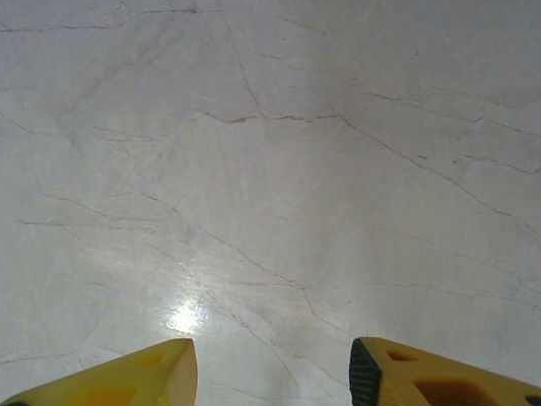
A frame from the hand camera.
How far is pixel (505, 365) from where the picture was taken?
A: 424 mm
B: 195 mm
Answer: B
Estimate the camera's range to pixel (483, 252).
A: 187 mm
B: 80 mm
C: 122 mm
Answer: A
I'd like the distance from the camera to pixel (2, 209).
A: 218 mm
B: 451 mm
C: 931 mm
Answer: A
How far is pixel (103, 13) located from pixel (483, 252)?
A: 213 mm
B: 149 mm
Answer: A
